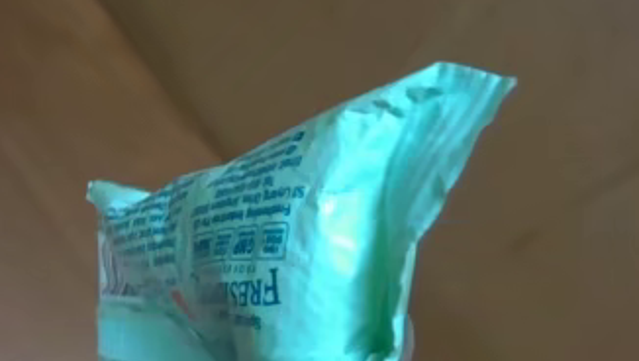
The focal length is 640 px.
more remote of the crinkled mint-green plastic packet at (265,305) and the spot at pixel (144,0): spot at pixel (144,0)
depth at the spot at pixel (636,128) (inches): 14.3
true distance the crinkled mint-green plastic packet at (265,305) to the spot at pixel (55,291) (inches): 15.9
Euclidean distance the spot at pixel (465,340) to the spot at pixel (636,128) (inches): 8.4
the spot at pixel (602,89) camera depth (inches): 14.4
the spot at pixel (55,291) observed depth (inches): 17.3
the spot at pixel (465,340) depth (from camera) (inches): 19.5
